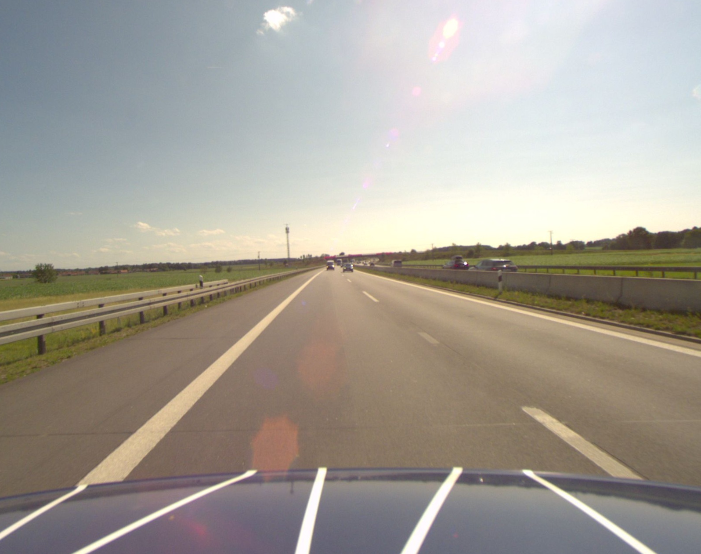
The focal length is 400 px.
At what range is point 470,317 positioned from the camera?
1180 cm

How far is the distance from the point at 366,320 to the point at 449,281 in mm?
14942

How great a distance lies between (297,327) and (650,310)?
8754 millimetres

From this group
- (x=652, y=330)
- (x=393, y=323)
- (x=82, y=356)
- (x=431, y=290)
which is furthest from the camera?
(x=431, y=290)

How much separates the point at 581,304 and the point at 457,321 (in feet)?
14.1

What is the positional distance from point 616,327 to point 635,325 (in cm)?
38

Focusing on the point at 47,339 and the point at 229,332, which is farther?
the point at 229,332

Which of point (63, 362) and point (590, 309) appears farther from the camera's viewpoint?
point (590, 309)

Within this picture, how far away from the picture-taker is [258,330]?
10086 millimetres

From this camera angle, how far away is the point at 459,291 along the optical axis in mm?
20721

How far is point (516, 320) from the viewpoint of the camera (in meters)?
11.2

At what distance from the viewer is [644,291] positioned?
10.7 meters

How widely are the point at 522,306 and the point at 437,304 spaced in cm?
290

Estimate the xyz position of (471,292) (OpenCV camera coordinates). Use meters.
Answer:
(5.55, 0.70, 19.13)

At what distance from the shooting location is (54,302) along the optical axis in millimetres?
53012

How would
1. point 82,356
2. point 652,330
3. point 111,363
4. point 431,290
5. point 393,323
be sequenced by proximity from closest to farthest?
point 111,363 → point 82,356 → point 652,330 → point 393,323 → point 431,290

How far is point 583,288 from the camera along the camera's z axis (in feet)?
42.9

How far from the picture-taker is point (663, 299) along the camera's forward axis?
10.1 metres

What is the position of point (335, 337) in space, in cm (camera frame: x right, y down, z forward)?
(-39, 135, 903)

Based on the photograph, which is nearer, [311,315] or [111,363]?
[111,363]

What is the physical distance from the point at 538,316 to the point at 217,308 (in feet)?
37.5

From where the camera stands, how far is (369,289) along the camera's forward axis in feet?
79.2

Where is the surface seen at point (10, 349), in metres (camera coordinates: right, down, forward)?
(-5.79, 1.22, 6.40)
